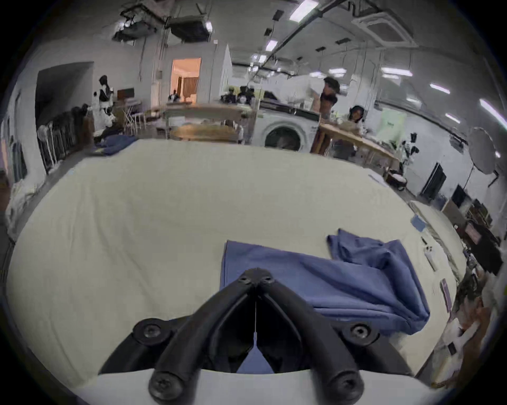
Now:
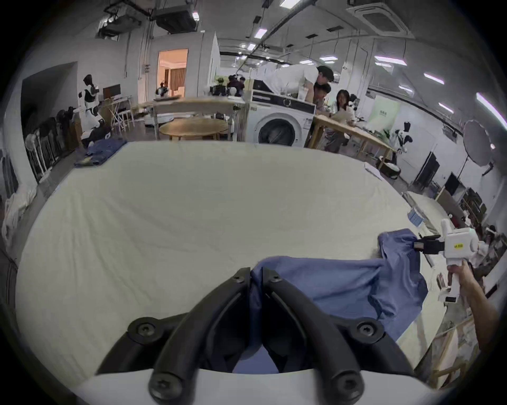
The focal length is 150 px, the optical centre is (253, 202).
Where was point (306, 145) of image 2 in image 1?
[311, 152]
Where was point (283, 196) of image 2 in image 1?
[283, 192]
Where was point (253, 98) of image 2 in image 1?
[260, 106]
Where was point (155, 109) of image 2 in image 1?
[167, 113]
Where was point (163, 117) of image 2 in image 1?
[174, 121]
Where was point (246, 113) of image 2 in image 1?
[253, 120]
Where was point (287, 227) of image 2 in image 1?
[284, 219]
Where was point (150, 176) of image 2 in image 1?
[158, 168]
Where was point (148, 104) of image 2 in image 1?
[160, 107]
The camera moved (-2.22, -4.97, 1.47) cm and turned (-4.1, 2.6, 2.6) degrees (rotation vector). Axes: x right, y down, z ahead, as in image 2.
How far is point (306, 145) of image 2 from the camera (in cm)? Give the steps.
Match in image 1: (311, 152)
Lens distortion: too large to triangulate
Depth by eye ≈ 143.4 cm
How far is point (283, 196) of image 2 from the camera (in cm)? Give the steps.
Match in image 1: (283, 192)
Lens distortion: small
With the camera's turn undone = (283, 192) rotated by (4.1, -2.6, -2.6) degrees = (275, 180)
Parallax in y = 180 − 196 = -16 px
Pixels from centre = 180 − 202 = -22 px
Depth = (focal length × move down − pixels from centre × move ahead) ÷ parallax = (150 × (-4.97) − (-22) × 1.47) ÷ (-16) = (-745.5 − (-32.34)) ÷ (-16) = -713.16 ÷ (-16) = 44.6 cm
